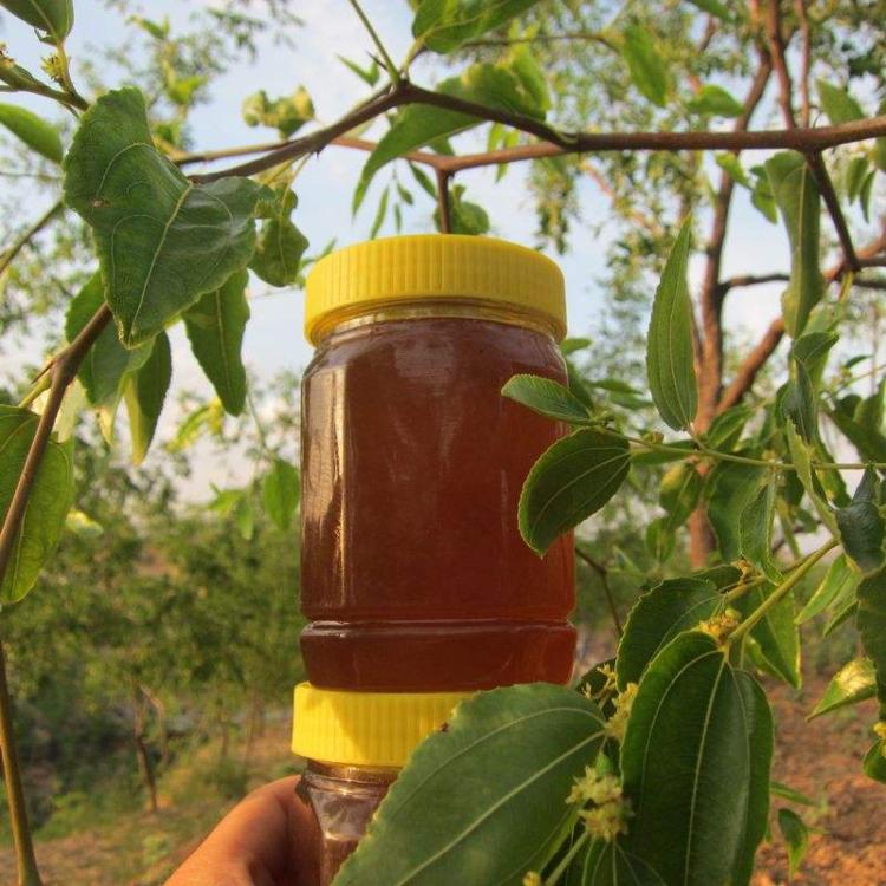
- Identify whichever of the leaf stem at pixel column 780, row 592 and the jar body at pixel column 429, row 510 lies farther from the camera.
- Of the pair the leaf stem at pixel column 780, row 592 and the jar body at pixel column 429, row 510, the one farther out is the jar body.
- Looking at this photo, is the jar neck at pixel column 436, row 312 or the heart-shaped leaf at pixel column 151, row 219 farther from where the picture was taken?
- Of the jar neck at pixel column 436, row 312 and the heart-shaped leaf at pixel column 151, row 219, the more distant from the viewpoint is the jar neck.
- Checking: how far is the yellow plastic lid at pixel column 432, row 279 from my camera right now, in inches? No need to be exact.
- The yellow plastic lid at pixel column 432, row 279 is at a depth of 18 inches.
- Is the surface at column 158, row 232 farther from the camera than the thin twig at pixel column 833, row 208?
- No
